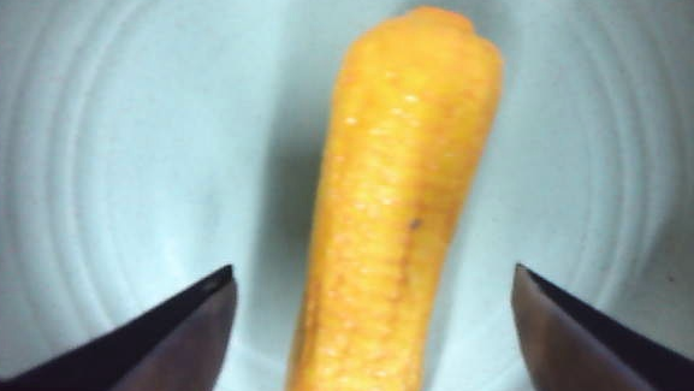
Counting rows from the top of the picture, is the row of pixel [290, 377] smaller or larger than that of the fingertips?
The row number is larger for pixel [290, 377].
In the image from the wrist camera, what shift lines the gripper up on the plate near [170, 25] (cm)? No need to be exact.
6 cm to the left and 6 cm up to line up with the plate.
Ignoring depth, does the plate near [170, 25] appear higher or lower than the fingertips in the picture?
In the picture, the plate near [170, 25] appears higher than the fingertips.
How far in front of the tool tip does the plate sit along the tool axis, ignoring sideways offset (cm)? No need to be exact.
About 4 cm.
